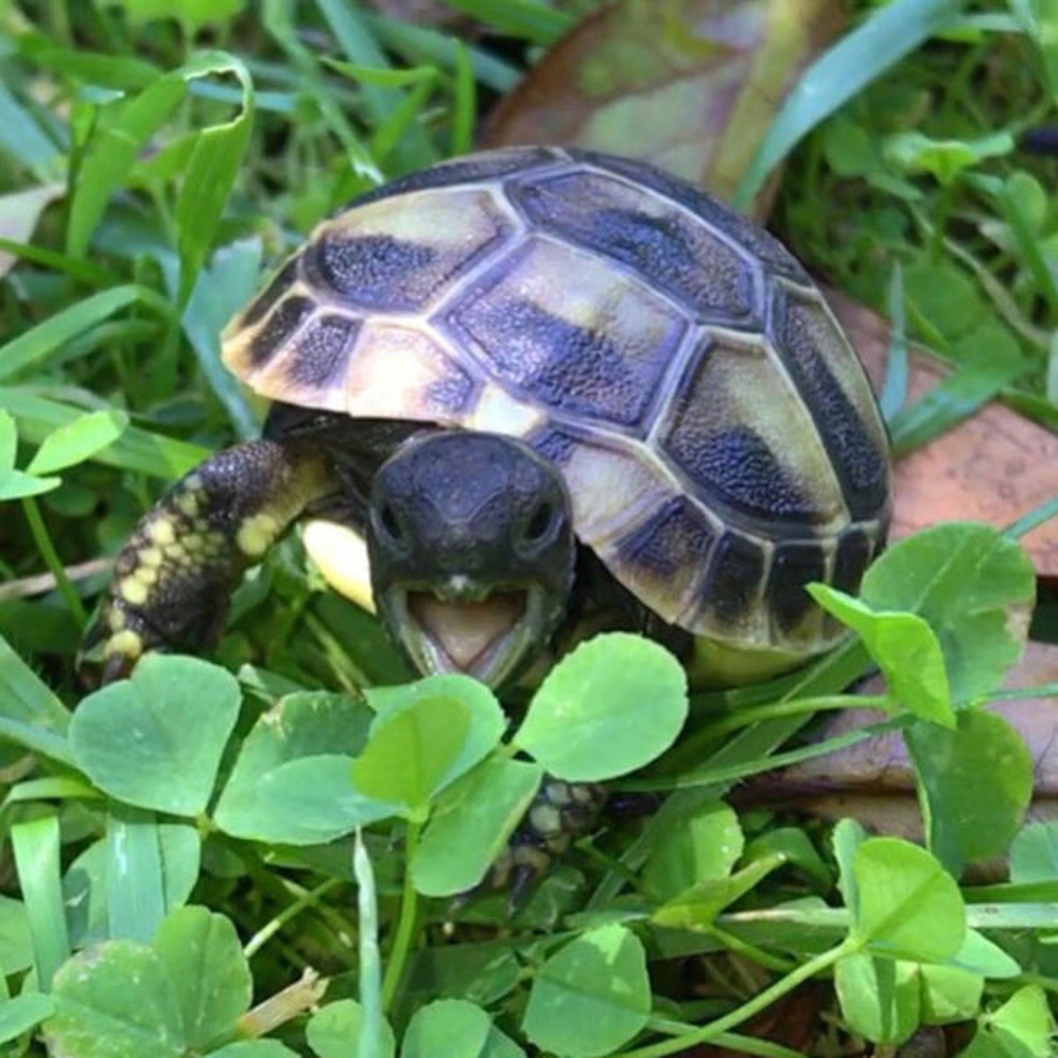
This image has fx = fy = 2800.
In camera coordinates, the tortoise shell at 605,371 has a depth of 0.166 meters.
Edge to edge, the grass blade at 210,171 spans 0.003 meters.
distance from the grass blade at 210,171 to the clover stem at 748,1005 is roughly 0.071 meters
